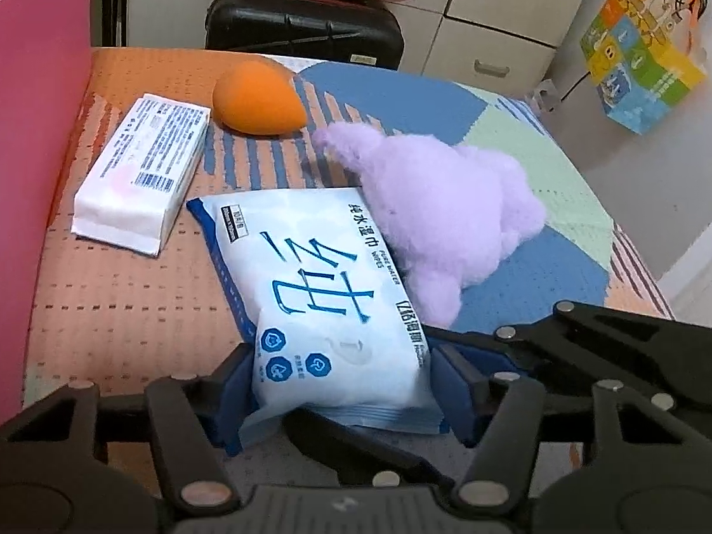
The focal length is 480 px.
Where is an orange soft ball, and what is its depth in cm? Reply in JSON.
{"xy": [257, 99], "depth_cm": 23.6}
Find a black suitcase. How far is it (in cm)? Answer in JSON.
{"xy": [305, 23], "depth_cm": 73.3}
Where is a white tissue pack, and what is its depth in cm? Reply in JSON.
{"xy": [143, 166], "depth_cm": 18.7}
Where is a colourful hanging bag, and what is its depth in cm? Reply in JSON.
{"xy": [641, 65], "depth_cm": 66.2}
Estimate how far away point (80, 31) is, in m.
0.208
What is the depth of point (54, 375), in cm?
14.0
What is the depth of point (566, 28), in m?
1.007
